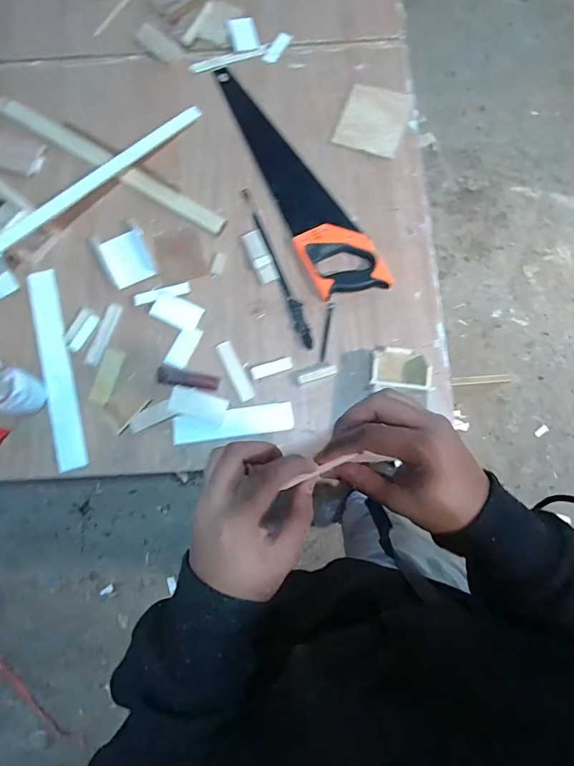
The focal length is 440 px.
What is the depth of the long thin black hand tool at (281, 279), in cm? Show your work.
Edge pixels: (247, 189), (310, 350)
Real size across the line of sight ≈ 29.3 cm
Size in the image = √((310 − 247)² + (350 − 189)²) = 173 px
Depth = focal length × real size ÷ size in the image = 440 × 29.3 ÷ 173 = 74.5 cm
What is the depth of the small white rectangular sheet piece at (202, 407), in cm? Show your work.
Edge pixels: (169, 397), (226, 412)
Real size across the line of sight ≈ 9.2 cm
Size in the image = √((226 − 169)² + (412 − 397)²) = 59 px
Depth = focal length × real size ÷ size in the image = 440 × 9.2 ÷ 59 = 68.6 cm
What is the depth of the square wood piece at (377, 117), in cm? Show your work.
Edge pixels: (341, 111), (405, 130)
Real size across the line of sight ≈ 12.1 cm
Size in the image = √((405 − 341)² + (130 − 111)²) = 67 px
Depth = focal length × real size ÷ size in the image = 440 × 12.1 ÷ 67 = 79.5 cm
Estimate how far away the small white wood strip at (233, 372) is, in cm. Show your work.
Edge pixels: (221, 342), (250, 400)
Real size across the line of sight ≈ 10.5 cm
Size in the image = √((250 − 221)² + (400 − 342)²) = 65 px
Depth = focal length × real size ÷ size in the image = 440 × 10.5 ÷ 65 = 71.1 cm
